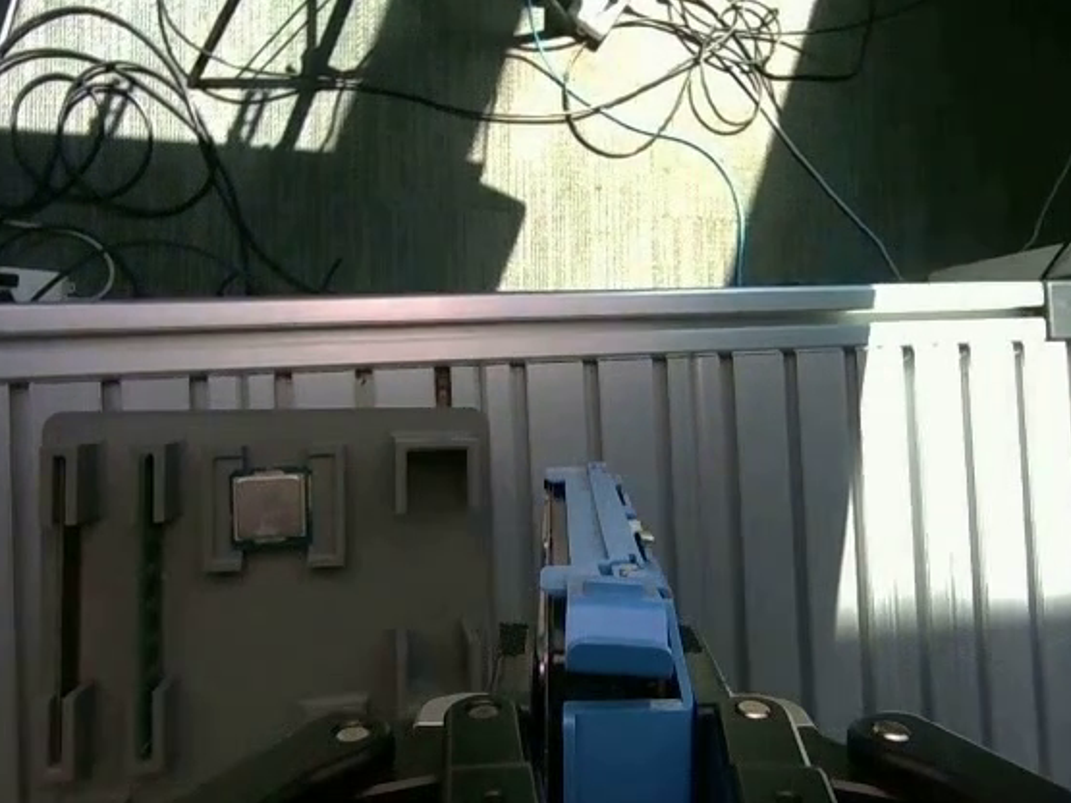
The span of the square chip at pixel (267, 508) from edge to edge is 34 mm.
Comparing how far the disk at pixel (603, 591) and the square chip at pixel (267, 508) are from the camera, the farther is the square chip.
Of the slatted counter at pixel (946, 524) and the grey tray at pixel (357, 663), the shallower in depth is the grey tray.
